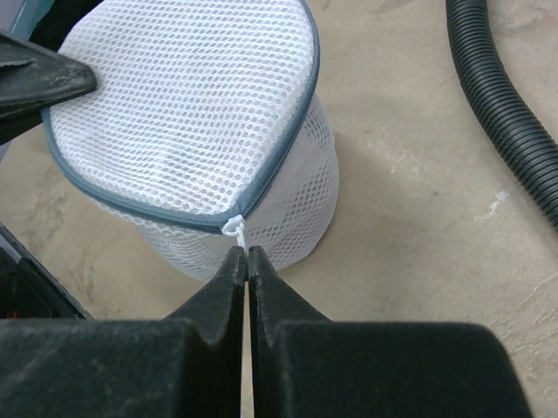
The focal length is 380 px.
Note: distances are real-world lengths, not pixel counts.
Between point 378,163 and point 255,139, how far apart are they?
0.141 meters

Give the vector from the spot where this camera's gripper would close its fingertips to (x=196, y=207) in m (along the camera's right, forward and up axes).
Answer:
(-0.023, 0.012, 0.018)

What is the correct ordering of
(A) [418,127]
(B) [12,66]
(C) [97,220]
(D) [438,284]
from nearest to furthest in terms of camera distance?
(B) [12,66], (D) [438,284], (A) [418,127], (C) [97,220]

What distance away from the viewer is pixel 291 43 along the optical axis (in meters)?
0.181

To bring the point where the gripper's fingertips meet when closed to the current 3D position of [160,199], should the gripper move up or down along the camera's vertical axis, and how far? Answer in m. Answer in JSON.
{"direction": "up", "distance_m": 0.022}

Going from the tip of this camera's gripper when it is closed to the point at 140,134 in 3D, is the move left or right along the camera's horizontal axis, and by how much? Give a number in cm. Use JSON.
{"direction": "left", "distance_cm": 5.7}

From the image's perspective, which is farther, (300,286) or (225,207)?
(300,286)

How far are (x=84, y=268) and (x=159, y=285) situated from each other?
0.119 meters

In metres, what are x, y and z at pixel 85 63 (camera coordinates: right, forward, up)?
(-0.113, 0.213, 0.085)

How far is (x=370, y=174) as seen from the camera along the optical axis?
0.280 metres

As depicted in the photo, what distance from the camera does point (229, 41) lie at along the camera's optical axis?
191mm

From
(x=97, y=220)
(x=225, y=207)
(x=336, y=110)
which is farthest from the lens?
(x=97, y=220)

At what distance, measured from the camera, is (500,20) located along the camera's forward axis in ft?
0.898

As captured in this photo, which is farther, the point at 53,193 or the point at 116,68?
the point at 53,193

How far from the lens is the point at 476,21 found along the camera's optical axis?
0.260 meters

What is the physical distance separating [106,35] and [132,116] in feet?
0.205

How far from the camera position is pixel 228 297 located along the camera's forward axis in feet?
0.299

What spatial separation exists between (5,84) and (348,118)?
0.757 feet

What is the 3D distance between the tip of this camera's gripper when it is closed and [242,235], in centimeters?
0.8

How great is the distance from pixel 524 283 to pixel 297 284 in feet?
0.449

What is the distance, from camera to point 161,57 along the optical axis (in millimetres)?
202

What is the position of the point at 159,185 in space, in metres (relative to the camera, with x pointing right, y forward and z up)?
(-0.054, 0.170, 0.011)

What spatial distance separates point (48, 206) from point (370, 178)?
1.364 ft

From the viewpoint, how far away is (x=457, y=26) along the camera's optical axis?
26.6 centimetres

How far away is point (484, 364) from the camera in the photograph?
1.30 inches

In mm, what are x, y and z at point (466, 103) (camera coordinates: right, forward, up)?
(126, 265, 72)

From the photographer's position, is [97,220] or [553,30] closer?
[553,30]
